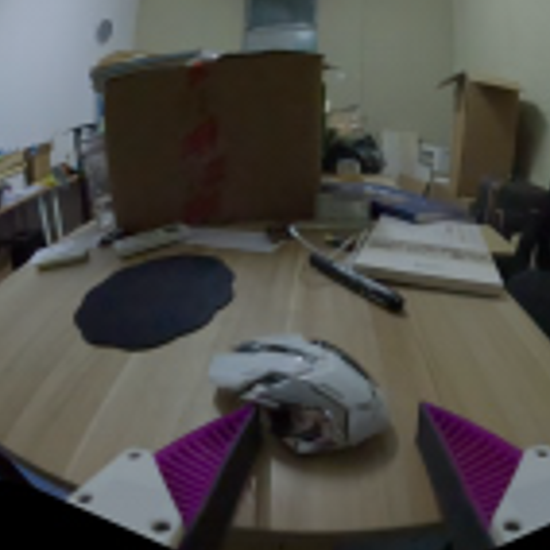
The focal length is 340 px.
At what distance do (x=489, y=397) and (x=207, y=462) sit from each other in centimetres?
20.3

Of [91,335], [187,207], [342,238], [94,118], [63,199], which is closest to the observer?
[91,335]

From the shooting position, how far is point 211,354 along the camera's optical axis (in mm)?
280

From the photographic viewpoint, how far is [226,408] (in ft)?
0.73

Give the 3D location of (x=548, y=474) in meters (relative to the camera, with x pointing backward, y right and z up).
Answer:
(-0.062, 0.078, -0.061)

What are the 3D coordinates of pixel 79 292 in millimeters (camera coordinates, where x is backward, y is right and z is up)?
(-412, -275, -23)

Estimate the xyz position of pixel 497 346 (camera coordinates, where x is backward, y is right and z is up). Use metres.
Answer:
(-0.246, 0.192, -0.064)

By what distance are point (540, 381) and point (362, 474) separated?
16.6cm

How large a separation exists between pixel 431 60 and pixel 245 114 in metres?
3.64

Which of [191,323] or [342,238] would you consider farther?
[342,238]

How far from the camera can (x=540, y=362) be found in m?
0.21

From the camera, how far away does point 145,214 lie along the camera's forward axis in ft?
2.06

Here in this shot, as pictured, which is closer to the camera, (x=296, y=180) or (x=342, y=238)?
(x=342, y=238)

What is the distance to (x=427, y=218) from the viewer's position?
0.52 metres

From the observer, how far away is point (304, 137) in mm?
562

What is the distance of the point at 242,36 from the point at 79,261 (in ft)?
12.60

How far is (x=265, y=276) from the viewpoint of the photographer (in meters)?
0.41

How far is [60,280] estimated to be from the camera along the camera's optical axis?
456 mm

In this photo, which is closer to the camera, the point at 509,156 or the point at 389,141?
the point at 509,156

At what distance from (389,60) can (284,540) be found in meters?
4.03

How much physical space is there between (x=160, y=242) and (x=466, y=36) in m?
3.59

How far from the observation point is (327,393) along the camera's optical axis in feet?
0.58

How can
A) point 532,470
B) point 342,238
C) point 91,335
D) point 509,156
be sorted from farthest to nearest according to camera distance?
point 509,156
point 342,238
point 91,335
point 532,470
